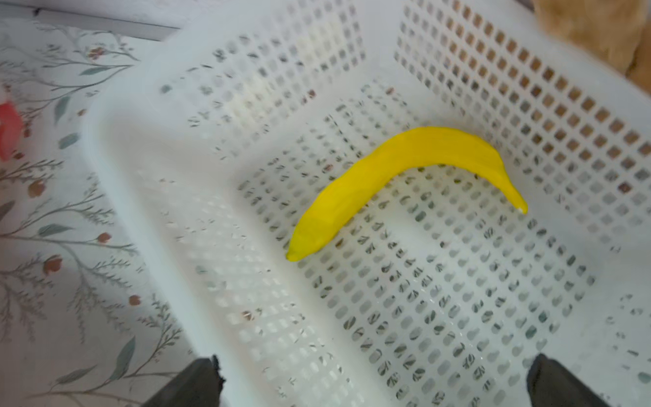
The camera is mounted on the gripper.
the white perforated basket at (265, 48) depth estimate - 26 cm
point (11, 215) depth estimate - 34 cm
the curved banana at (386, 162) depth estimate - 27 cm
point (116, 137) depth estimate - 22 cm
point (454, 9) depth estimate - 23 cm
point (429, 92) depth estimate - 29 cm
